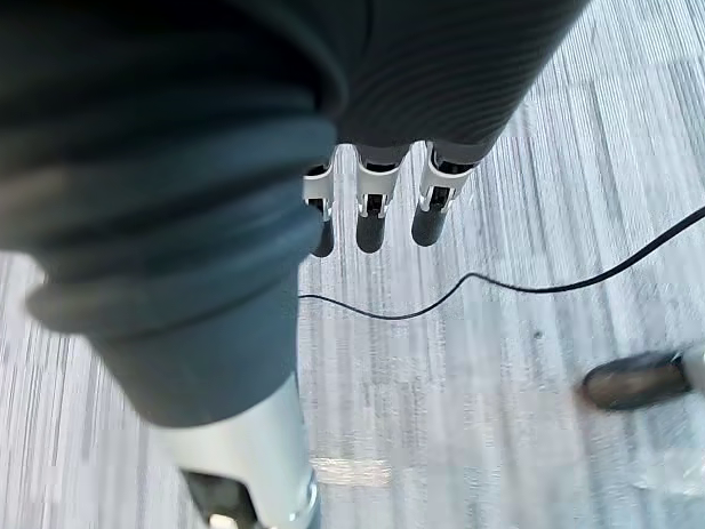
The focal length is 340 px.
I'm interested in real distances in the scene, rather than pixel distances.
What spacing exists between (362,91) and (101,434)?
1017mm

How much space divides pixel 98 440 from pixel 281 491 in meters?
0.97

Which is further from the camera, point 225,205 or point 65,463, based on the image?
point 65,463

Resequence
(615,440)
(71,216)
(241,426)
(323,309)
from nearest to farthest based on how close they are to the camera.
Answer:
(71,216) < (241,426) < (615,440) < (323,309)

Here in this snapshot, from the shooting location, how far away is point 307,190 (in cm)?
13.5

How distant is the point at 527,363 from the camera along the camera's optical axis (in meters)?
0.50

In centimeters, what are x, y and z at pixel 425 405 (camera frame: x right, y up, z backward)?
(11.7, -22.4, -54.0)

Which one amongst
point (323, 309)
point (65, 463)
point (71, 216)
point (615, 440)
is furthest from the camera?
point (65, 463)

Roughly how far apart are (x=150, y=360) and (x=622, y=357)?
0.58 m

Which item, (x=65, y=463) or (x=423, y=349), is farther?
(x=65, y=463)

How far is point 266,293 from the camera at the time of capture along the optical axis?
0.06 meters

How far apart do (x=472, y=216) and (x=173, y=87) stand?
22.39 inches

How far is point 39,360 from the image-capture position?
3.039ft

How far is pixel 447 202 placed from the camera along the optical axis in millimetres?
151

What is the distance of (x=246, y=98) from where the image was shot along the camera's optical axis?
5.0cm

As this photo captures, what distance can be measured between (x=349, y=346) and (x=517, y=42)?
56.7 cm

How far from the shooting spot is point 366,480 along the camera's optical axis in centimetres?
54.8

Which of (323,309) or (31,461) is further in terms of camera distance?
(31,461)

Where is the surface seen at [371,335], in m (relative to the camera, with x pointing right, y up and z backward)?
(0.034, -0.123, -0.589)

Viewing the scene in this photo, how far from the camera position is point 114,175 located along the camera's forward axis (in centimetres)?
4.5

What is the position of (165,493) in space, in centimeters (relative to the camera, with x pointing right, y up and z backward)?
(-38.3, -46.9, -67.7)

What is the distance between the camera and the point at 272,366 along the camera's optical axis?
2.71 inches

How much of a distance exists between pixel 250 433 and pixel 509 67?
8.9cm
